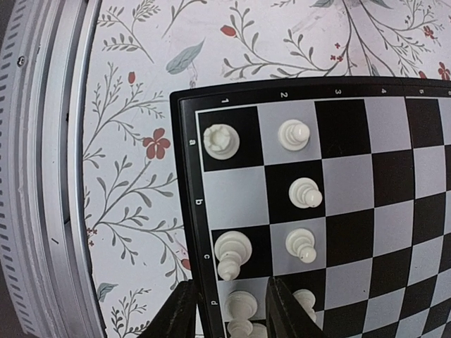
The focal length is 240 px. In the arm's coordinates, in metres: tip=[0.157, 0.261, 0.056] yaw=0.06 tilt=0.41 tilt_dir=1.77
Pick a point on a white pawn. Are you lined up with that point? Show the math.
White pawn: pixel (306, 195)
Where the gripper would land: (234, 248)
Error right in the picture ≈ 0.037 m
Error up in the picture ≈ 0.036 m
Picture right, in the arm's axes = (cos(yaw), sin(yaw)) = (cos(0.06), sin(0.06)) = (0.998, 0.060)
Picture up, in the arm's axes = (-sin(yaw), cos(yaw)) = (-0.060, 0.998)
Move = error right × picture right + error up × picture up = 0.037 × (0.998, 0.060) + 0.036 × (-0.060, 0.998) = (0.035, 0.038) m
New position = tip + move = (0.157, 0.261) + (0.035, 0.038) = (0.192, 0.299) m
Distance to move = √(0.035² + 0.038²) = 0.052 m
Lined up (within 0.02 m)? 0.052 ≥ 0.02, so no
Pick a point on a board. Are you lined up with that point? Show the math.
Board: pixel (376, 154)
Where the gripper would land: (234, 248)
Error right in the picture ≈ 0.084 m
Error up in the picture ≈ 0.056 m
Picture right, in the arm's axes = (cos(yaw), sin(yaw)) = (cos(0.06), sin(0.06)) = (0.998, 0.060)
Picture up, in the arm's axes = (-sin(yaw), cos(yaw)) = (-0.060, 0.998)
Move = error right × picture right + error up × picture up = 0.084 × (0.998, 0.060) + 0.056 × (-0.060, 0.998) = (0.080, 0.061) m
New position = tip + move = (0.157, 0.261) + (0.080, 0.061) = (0.237, 0.322) m
Distance to move = √(0.080² + 0.061²) = 0.101 m
Lined up (within 0.02 m)? 0.101 ≥ 0.02, so no
